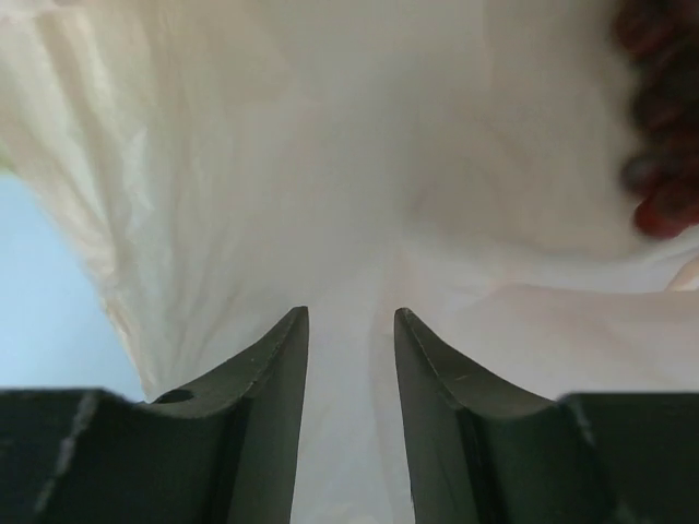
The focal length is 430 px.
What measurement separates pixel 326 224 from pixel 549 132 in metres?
0.11

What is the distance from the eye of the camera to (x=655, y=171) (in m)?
0.18

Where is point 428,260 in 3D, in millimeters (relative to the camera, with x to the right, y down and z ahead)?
(36, -2, 210)

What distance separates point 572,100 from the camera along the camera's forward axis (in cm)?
18.0

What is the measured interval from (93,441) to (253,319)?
182 millimetres

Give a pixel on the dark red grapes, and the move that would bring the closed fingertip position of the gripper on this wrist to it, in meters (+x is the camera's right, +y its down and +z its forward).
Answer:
[655,131], offset (0.129, -0.073, 0.029)

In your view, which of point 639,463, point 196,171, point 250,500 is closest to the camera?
point 639,463

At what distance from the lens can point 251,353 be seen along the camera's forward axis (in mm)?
99

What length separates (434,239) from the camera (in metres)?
0.21

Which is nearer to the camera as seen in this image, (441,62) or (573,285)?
(441,62)

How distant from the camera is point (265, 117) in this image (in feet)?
0.57

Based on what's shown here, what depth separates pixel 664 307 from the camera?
0.23 metres

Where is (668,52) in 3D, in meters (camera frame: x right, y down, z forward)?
(0.118, -0.080, 0.159)

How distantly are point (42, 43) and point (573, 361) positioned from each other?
0.29 metres

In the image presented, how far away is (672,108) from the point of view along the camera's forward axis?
16.7 centimetres

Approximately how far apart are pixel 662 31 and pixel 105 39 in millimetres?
201

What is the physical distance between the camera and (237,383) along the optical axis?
80mm

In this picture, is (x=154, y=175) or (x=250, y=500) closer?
(x=250, y=500)
